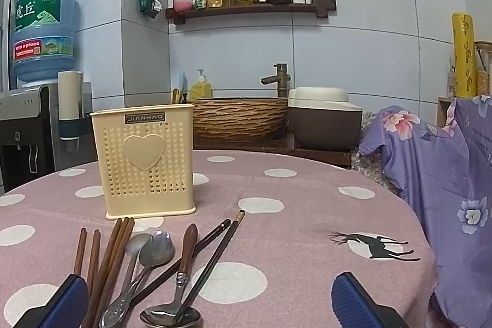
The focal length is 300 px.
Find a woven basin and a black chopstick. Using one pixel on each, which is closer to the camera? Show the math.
Woven basin: pixel (220, 119), depth: about 95.4 cm
Black chopstick: pixel (239, 217), depth: about 41.1 cm
Depths: 41.1 < 95.4
Closer: black chopstick
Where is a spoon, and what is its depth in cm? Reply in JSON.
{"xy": [158, 253], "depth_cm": 31.2}
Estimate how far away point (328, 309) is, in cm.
22.6
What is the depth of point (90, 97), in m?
1.099
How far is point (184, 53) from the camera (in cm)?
133.8
